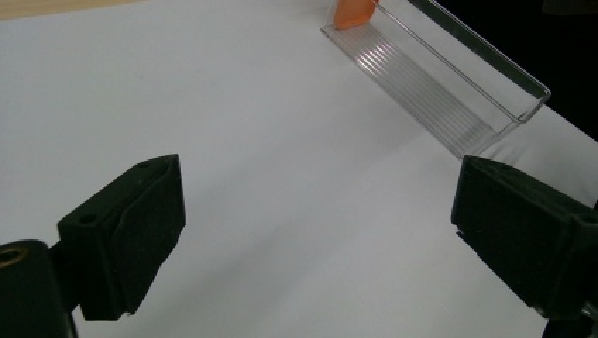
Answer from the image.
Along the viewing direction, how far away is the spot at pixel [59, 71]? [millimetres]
Around 262 millimetres
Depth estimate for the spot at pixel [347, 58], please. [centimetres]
Around 39.1 centimetres
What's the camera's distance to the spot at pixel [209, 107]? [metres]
Around 0.286 metres
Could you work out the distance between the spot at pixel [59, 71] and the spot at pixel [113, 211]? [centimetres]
Around 27.6 centimetres
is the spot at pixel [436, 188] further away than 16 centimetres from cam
Yes
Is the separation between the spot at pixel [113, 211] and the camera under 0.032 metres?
No
